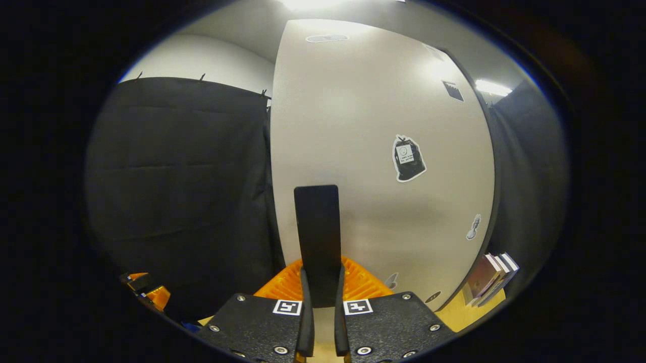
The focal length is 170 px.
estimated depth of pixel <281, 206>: 0.176 meters
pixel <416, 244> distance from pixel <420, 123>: 0.150 meters
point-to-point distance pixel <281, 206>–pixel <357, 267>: 0.109 meters
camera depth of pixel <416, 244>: 0.146 meters
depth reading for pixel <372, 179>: 0.156 meters
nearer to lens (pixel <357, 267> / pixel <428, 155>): Pixel <357, 267>
